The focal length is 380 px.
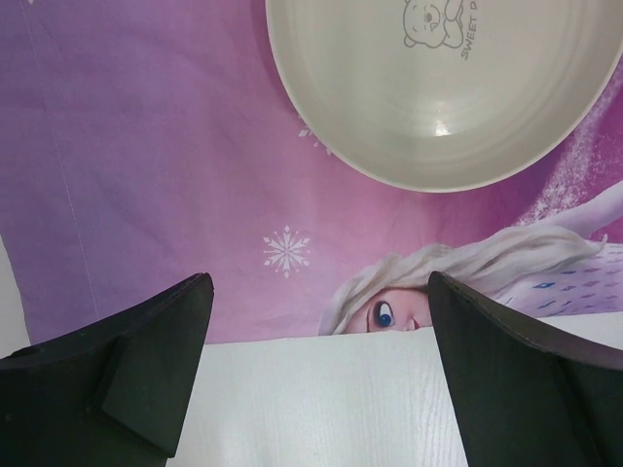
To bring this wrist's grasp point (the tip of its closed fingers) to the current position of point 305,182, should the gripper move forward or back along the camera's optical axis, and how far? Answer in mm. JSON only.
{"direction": "forward", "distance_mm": 96}

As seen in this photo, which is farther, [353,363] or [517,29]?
[353,363]

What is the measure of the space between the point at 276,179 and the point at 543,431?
19.9cm

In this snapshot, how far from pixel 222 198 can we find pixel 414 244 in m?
0.134

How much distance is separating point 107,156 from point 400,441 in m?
0.315

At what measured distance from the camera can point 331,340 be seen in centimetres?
28.7

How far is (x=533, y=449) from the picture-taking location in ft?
0.251

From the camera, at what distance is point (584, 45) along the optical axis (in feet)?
0.726

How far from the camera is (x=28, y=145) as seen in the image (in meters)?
0.227

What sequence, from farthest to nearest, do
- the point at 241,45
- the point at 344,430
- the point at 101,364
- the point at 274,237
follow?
the point at 344,430
the point at 274,237
the point at 241,45
the point at 101,364

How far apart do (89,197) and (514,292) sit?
0.992ft

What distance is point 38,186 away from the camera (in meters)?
0.235

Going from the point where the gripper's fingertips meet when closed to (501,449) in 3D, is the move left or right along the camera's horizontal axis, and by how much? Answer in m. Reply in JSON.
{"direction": "right", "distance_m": 0.043}

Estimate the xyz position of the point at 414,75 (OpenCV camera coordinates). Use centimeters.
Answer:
(5.9, -9.5, 22.7)

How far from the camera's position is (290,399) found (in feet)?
0.988

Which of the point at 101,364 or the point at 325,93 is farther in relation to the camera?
the point at 325,93

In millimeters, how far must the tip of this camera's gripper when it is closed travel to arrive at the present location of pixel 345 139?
114

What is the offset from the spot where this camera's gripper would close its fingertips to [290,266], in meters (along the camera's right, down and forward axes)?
(-0.019, 0.003, 0.114)

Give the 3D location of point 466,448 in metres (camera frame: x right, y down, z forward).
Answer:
(0.045, 0.064, 0.112)

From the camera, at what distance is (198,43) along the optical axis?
0.708 feet

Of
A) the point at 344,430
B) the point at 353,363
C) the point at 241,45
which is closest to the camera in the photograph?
the point at 241,45

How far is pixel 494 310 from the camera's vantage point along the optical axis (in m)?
0.101

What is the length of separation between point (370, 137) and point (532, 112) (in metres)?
0.102

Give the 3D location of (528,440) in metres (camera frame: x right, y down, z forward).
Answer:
(0.044, 0.043, 0.078)

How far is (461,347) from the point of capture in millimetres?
114

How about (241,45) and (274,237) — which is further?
(274,237)
